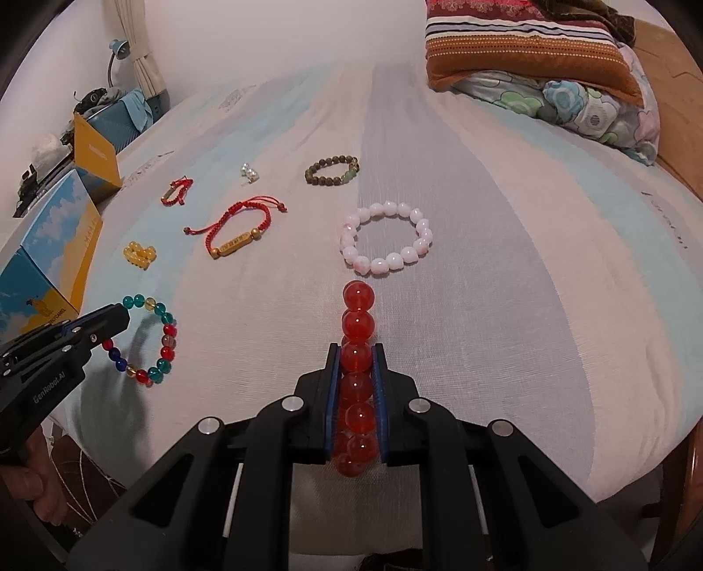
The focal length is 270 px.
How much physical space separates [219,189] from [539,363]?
351 mm

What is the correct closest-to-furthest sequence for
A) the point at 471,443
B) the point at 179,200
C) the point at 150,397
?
the point at 471,443 < the point at 150,397 < the point at 179,200

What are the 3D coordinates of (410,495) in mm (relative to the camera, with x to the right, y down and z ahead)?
(24, 99, 99)

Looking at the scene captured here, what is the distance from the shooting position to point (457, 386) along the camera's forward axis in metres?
0.131

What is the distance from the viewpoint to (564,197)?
237 millimetres

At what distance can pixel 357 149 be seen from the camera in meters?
0.317

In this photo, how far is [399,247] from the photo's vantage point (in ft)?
0.638

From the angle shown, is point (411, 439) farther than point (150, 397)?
No

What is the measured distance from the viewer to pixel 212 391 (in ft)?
0.447

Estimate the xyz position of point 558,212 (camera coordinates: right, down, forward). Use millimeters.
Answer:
(207, -77, 218)

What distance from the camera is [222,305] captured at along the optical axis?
17.4 cm

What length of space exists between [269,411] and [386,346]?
3.47 inches

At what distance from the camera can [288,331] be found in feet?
0.523

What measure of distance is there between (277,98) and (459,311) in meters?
0.837

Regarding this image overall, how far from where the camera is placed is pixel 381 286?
17.6 centimetres

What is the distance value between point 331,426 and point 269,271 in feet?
0.461

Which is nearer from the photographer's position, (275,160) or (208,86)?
(275,160)

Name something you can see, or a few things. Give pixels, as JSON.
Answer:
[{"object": "red bead bracelet", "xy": [358, 308]}, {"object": "pink bead bracelet", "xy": [387, 264]}]
